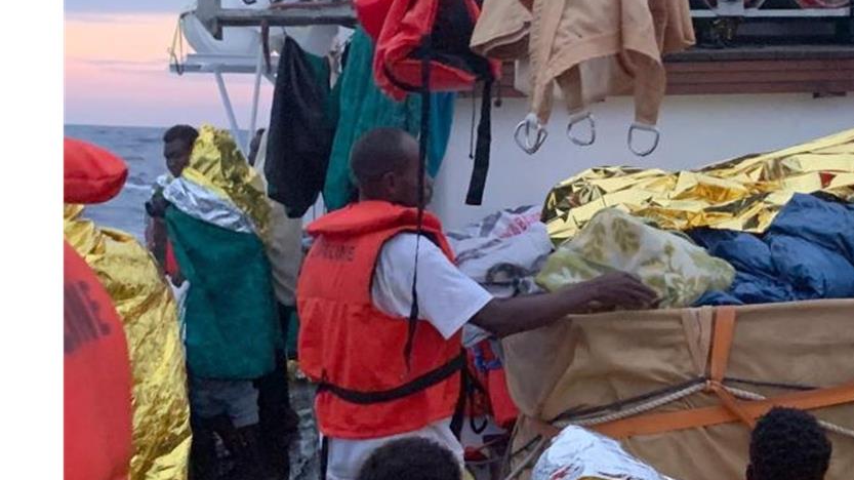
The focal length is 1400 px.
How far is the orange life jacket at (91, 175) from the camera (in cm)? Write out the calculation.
Opposite edges: (84, 140), (84, 205)
Physical span ~ 9.6 cm
Span in pixels = 205 - 140 = 65 px
Distance from the camera = focal length * physical span / span in pixels = 1400 * 9.6 / 65 = 206.8 cm
